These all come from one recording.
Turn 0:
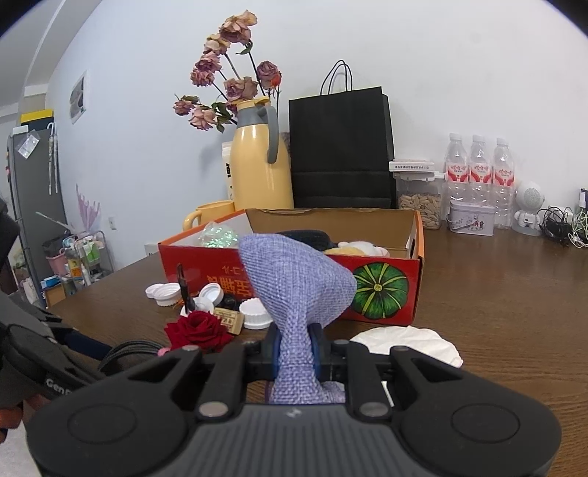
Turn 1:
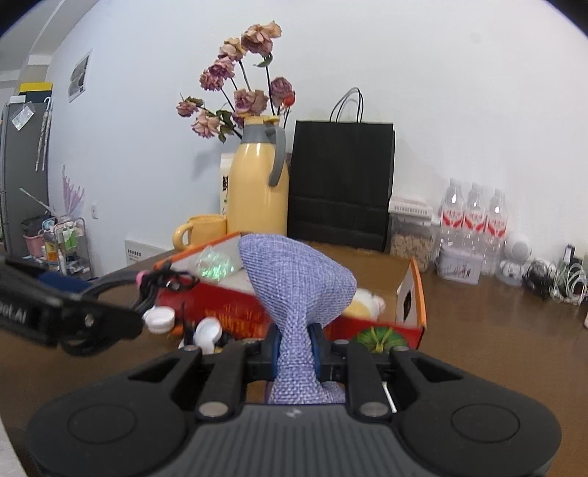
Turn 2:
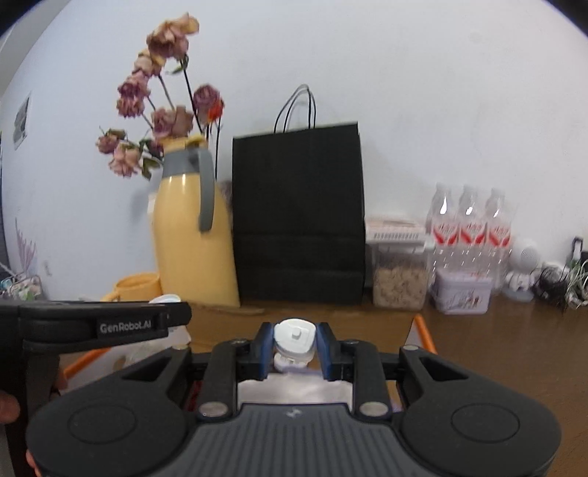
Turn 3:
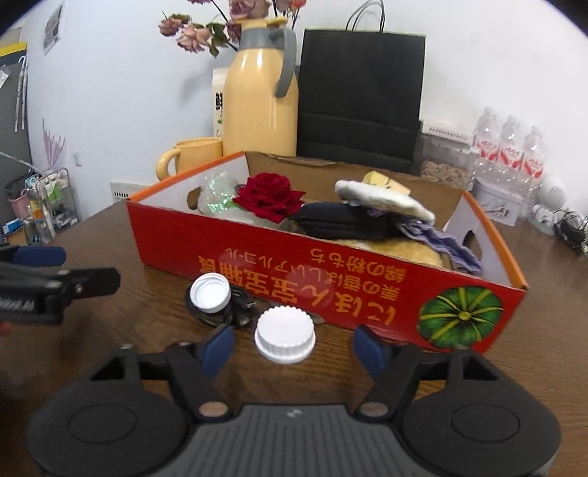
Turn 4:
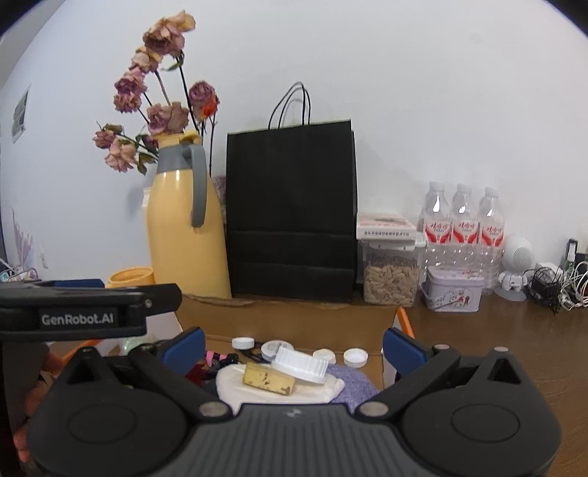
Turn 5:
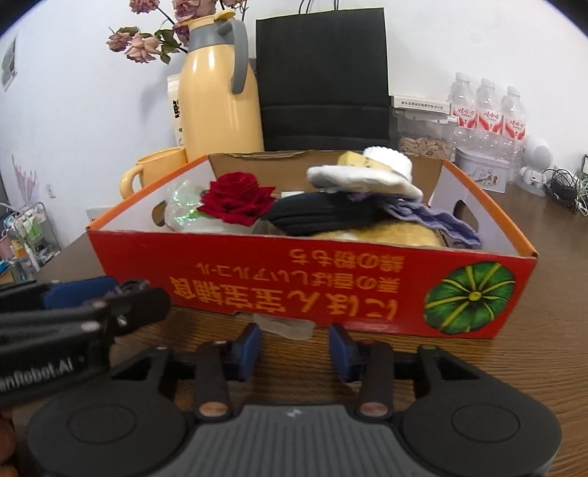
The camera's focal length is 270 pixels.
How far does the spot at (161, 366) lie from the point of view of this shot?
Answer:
73 millimeters.
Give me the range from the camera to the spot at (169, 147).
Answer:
707 millimeters.
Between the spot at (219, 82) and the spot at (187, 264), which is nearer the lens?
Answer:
The spot at (187, 264).
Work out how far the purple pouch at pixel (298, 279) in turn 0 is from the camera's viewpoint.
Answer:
132 millimeters.
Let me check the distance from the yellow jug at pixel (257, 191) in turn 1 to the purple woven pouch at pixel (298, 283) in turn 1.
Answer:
462 millimeters.
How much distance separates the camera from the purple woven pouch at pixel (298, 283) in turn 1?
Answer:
132 millimeters.
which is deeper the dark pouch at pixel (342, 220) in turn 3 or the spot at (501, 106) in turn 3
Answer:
The spot at (501, 106) in turn 3.
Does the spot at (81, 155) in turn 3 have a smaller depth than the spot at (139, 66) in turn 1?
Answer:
No.
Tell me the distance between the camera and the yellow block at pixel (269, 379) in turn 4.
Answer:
159 millimeters.
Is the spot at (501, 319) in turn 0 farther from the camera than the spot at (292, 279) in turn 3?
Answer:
Yes.
